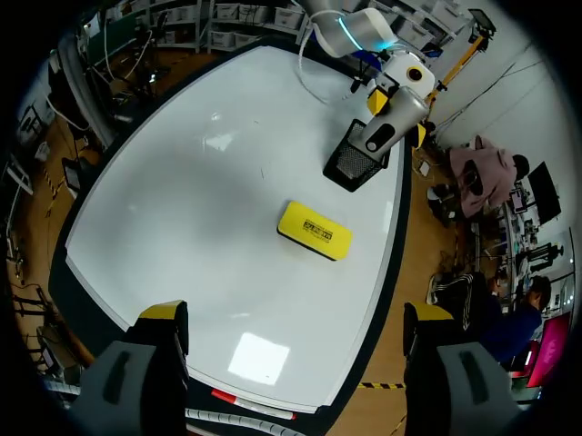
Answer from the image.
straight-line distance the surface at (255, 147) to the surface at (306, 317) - 29.8 cm
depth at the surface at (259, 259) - 26.8 cm
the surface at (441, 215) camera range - 152.3 cm
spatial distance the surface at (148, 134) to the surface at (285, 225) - 34.3 cm
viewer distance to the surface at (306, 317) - 25.8 cm
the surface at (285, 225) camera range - 26.7 cm
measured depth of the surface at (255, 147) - 32.5 cm
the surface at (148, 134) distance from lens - 27.7 cm
